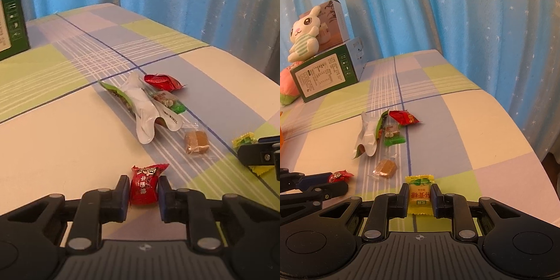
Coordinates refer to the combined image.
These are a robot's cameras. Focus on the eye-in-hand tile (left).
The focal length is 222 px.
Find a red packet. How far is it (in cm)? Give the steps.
Location: (162, 82)
Endpoints: (143, 78), (183, 86)
Span in the image = √((183 - 143)² + (86 - 78)²) = 41 px
True span ≈ 5.2 cm
Distance = focal length × true span / span in the image = 222 × 5.2 / 41 = 28.2 cm
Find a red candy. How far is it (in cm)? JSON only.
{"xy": [145, 189], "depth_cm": 15.1}
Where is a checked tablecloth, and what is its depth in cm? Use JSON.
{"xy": [38, 147], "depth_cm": 20.2}
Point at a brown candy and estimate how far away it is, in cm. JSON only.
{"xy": [196, 142], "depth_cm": 20.0}
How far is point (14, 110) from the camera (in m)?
0.236
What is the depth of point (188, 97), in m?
0.266
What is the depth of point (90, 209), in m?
0.083
